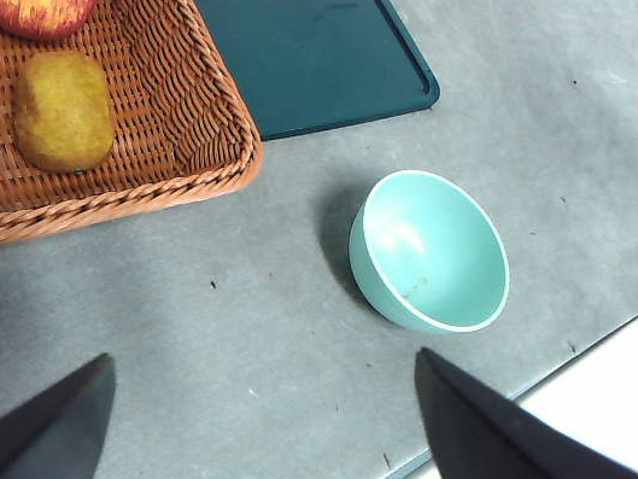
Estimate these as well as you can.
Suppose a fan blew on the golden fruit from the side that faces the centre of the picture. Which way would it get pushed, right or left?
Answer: left
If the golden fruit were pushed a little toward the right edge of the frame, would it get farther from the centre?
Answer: no
